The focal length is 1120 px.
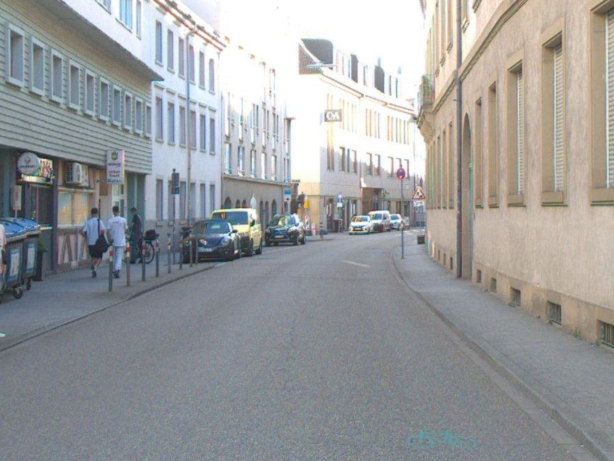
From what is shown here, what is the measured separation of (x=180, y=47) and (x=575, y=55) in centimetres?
3653

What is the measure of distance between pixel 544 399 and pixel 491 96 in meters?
13.0

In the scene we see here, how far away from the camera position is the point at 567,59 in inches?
582

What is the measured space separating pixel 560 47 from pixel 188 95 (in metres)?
35.1

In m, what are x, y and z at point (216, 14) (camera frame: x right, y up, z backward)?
(-4.68, 10.64, -57.88)

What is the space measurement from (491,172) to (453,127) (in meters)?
9.57

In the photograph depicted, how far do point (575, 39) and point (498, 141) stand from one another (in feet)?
25.4

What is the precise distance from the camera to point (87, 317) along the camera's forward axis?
18.8m

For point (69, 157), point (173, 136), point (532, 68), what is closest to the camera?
point (532, 68)

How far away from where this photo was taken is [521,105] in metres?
19.1

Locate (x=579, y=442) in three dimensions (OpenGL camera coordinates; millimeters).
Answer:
(1983, -1471, -8167)

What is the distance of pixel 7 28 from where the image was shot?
78.3 feet

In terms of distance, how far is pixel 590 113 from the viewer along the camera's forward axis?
13672 millimetres

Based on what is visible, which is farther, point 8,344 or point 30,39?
point 30,39

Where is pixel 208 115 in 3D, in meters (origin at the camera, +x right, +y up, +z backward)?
(-4.78, 5.32, -54.55)

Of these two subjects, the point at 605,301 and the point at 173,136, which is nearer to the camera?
the point at 605,301

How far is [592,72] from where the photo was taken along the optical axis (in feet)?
44.6

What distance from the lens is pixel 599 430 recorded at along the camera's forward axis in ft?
26.6

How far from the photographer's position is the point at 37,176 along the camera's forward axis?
27.2 m

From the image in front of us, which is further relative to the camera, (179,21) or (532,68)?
(179,21)

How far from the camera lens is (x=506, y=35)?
19.6 m

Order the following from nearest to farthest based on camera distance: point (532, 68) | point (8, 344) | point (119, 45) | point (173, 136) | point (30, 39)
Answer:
point (8, 344), point (532, 68), point (30, 39), point (119, 45), point (173, 136)

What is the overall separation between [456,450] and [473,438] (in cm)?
54
